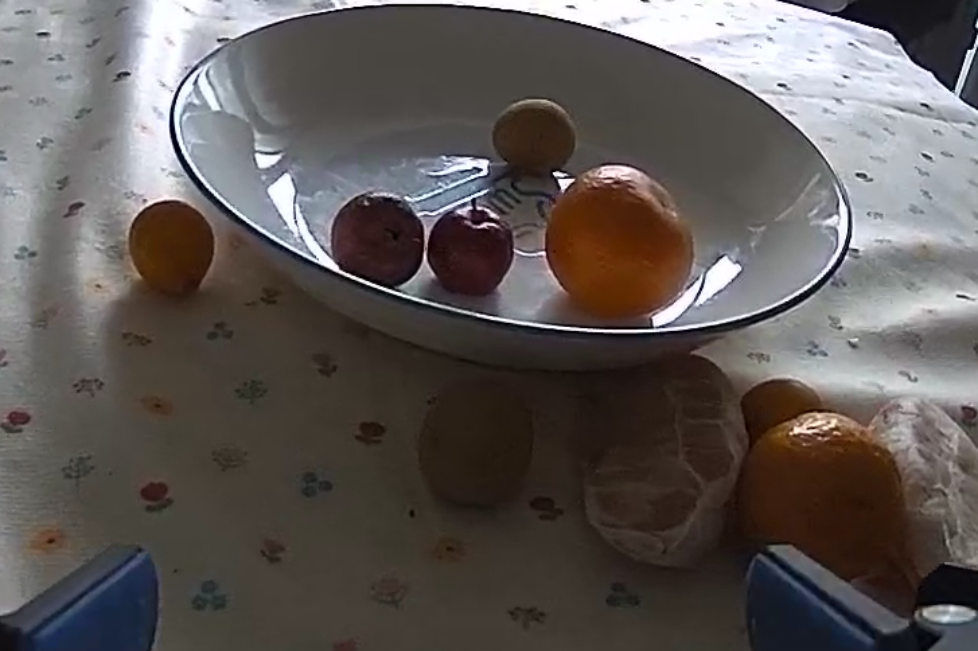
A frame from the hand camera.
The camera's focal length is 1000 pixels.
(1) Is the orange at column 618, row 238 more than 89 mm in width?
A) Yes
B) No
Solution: B
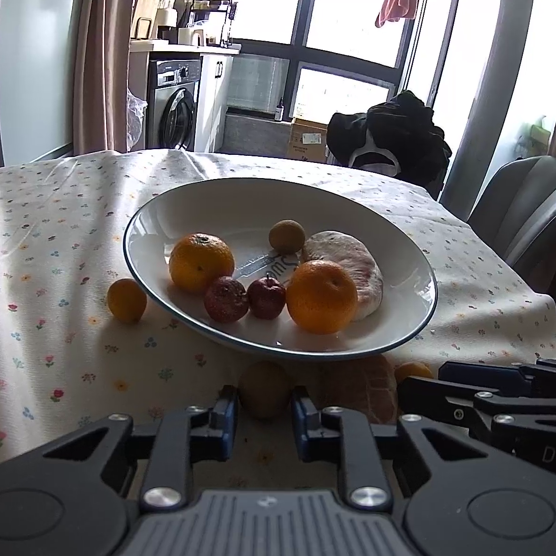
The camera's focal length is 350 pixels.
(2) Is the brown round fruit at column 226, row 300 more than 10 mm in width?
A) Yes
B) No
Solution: A
